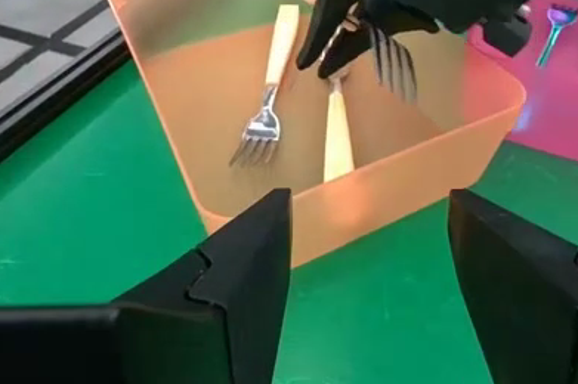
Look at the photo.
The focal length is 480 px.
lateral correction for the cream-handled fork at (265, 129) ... 0.05 metres left.
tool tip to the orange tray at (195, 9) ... 0.33 metres.
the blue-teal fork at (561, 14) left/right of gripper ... Right.
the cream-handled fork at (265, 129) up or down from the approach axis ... Down.
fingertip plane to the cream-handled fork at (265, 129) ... 0.21 metres.
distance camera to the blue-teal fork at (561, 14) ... 0.43 metres.
